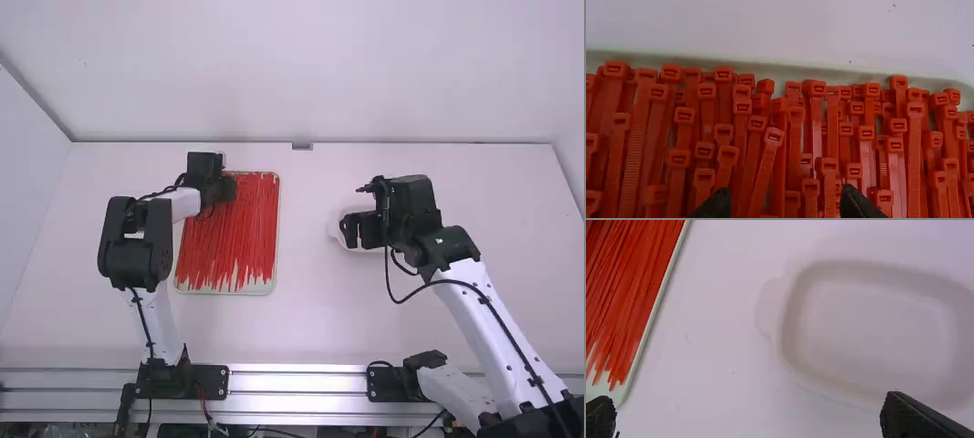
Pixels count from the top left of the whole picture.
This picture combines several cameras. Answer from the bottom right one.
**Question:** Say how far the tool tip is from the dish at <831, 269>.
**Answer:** Close to 9.5 inches.

